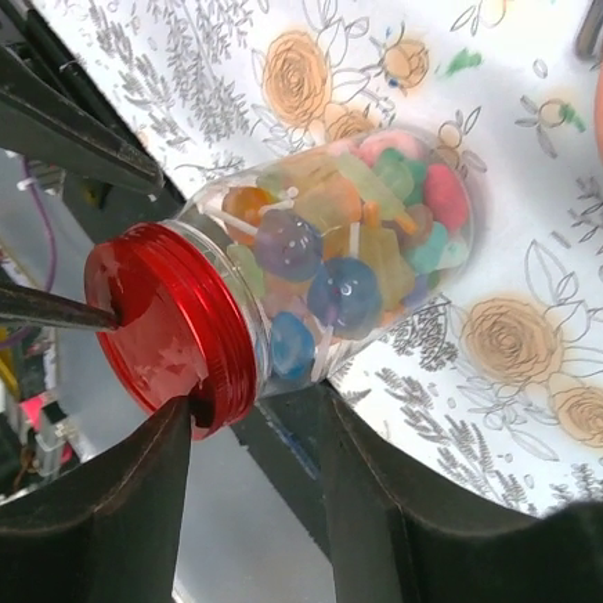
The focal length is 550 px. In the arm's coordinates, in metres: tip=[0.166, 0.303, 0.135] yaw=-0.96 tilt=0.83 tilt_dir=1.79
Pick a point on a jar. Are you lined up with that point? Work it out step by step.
Jar: at (302, 255)
Where the gripper would land if lowered vertically: (291, 384)
Error right in the picture ≈ -0.012 m (as if seen from straight overhead; perspective puts the point's pixel right of the landing spot)
Error up in the picture ≈ 0.032 m
Picture right, in the arm's axes = (cos(yaw), sin(yaw)) = (cos(-0.96), sin(-0.96)) = (0.574, -0.819)
Picture up, in the arm's axes = (-sin(yaw), cos(yaw)) = (0.819, 0.574)
Move = error right * picture right + error up * picture up = -0.012 * (0.574, -0.819) + 0.032 * (0.819, 0.574) = (0.019, 0.028) m
Target = tip + move = (0.166, 0.303) + (0.019, 0.028) = (0.185, 0.331) m
Length of the move = sqrt(0.019^2 + 0.028^2) = 0.034 m
Lined up (within 0.02 m)? 0.034 >= 0.02, so no
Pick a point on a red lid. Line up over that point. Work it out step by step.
Red lid: at (181, 342)
Where the gripper would land if lowered vertically: (291, 384)
Error right in the picture ≈ -0.014 m
Error up in the picture ≈ 0.021 m
Picture right, in the arm's axes = (cos(yaw), sin(yaw)) = (cos(-0.96), sin(-0.96)) = (0.574, -0.819)
Picture up, in the arm's axes = (-sin(yaw), cos(yaw)) = (0.819, 0.574)
Move = error right * picture right + error up * picture up = -0.014 * (0.574, -0.819) + 0.021 * (0.819, 0.574) = (0.009, 0.024) m
Target = tip + move = (0.166, 0.303) + (0.009, 0.024) = (0.175, 0.327) m
Length of the move = sqrt(0.009^2 + 0.024^2) = 0.026 m
Lined up before moving (within 0.02 m)? 0.026 >= 0.02, so no
